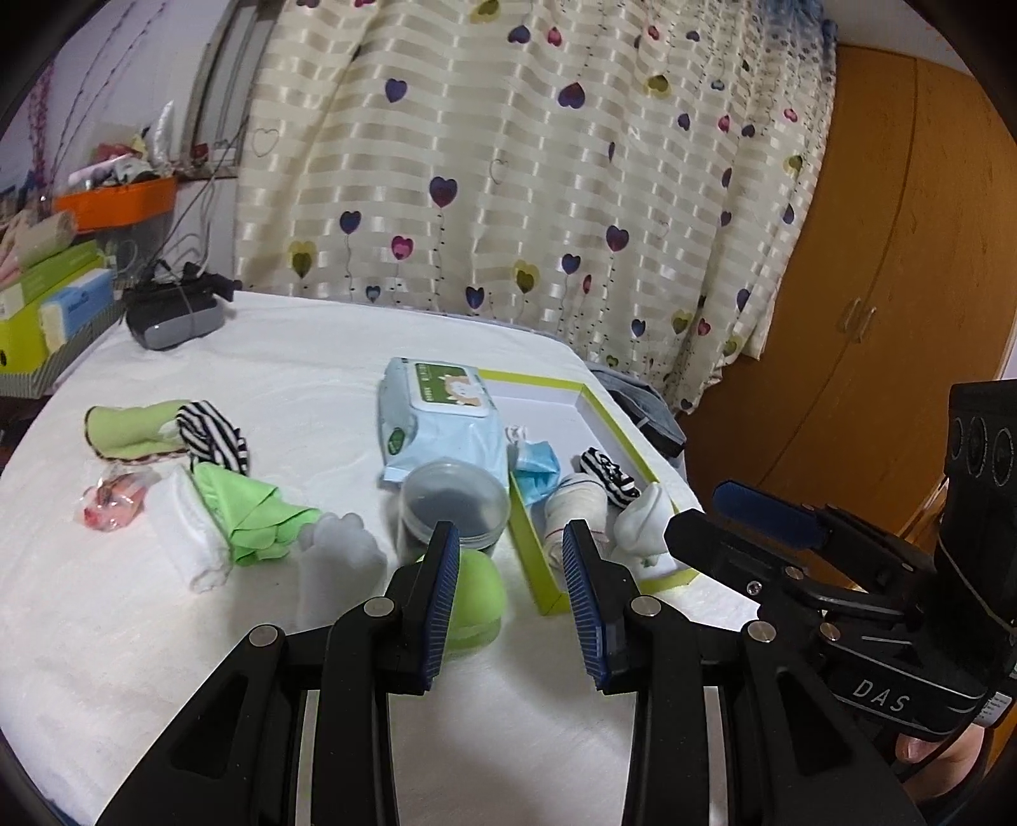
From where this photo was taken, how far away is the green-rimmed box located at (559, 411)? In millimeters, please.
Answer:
483 mm.
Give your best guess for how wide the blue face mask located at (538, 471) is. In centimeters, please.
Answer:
3.7 cm.
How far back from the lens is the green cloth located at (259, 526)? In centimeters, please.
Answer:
21.8 cm.
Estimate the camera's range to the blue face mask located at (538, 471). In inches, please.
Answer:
12.1 in.
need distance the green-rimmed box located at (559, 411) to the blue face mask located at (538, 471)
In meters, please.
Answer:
0.189 m.
